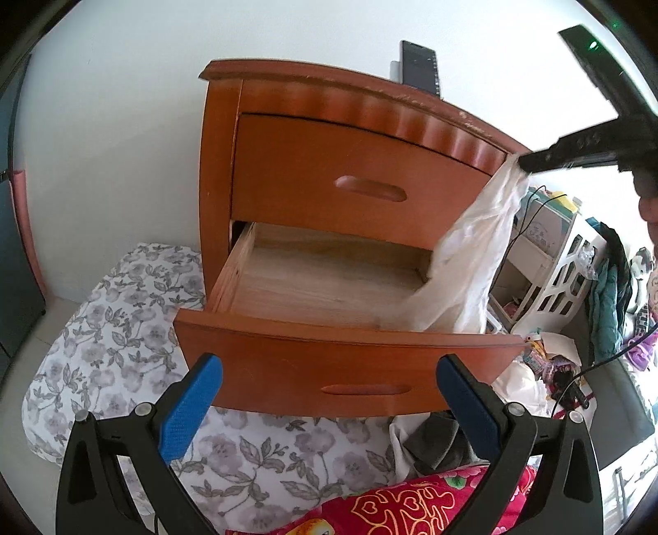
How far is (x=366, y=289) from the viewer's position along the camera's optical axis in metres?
0.431

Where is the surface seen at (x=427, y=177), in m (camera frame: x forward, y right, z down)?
(0.306, 0.136, -0.145)

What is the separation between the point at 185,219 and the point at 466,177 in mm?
754

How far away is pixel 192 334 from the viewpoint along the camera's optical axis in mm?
184

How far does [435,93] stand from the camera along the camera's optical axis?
1.003 feet

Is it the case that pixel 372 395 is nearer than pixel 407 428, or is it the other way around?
pixel 372 395

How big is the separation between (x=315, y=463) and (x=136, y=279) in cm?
63.5

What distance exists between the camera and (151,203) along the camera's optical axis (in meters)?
0.639

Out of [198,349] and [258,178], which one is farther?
[258,178]

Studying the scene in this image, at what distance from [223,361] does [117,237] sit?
87.1 centimetres

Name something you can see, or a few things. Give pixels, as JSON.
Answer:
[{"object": "red patterned cloth", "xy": [411, 506]}, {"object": "floral pillow", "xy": [103, 338]}, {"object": "white slatted basket", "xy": [559, 280]}]

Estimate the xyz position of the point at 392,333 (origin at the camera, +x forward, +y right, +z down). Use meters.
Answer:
(0.211, 0.055, 0.044)

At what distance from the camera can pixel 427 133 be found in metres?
0.268

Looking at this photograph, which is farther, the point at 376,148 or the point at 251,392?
the point at 376,148

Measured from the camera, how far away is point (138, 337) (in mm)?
422

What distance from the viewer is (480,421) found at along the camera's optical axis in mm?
66

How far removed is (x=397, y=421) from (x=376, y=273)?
26.9 cm

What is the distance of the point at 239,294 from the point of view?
1.160 ft
